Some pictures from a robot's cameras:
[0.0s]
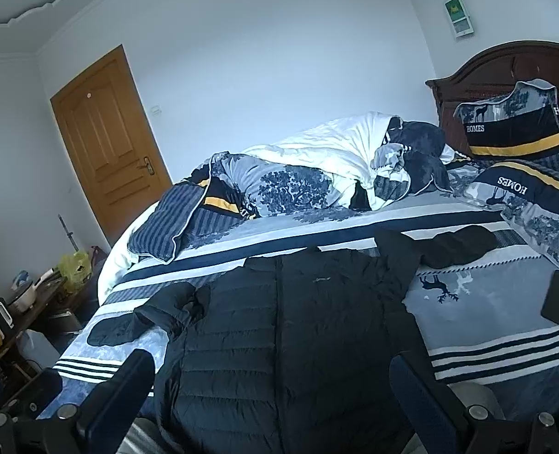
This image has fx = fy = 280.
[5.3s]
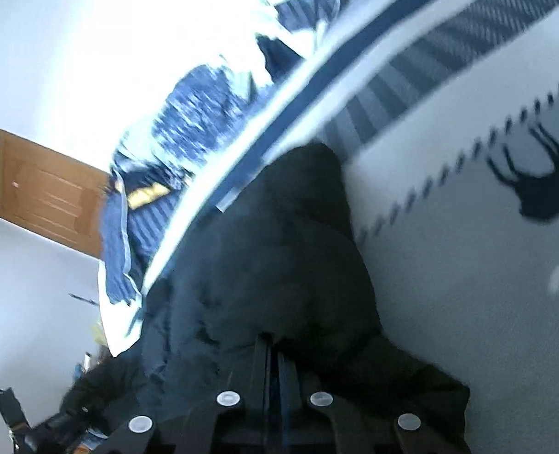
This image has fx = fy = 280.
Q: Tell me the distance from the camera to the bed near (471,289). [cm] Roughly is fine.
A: 11
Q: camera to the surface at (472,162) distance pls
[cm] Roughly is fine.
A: 13
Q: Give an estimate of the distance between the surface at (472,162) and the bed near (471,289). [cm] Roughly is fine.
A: 7
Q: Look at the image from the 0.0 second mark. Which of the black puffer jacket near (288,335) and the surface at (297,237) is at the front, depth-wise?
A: black puffer jacket near (288,335)
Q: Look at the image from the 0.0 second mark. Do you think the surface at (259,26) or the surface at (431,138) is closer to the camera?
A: surface at (431,138)
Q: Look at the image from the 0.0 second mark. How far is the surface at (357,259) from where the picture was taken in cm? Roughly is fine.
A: 62
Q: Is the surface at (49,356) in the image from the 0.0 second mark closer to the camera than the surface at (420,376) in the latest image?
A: No
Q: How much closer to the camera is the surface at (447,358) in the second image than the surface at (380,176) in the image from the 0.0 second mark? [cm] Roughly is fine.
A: 96
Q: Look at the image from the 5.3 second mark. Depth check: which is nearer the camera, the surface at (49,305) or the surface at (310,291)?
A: surface at (310,291)
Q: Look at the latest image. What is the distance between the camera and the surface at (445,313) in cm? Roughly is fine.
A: 11
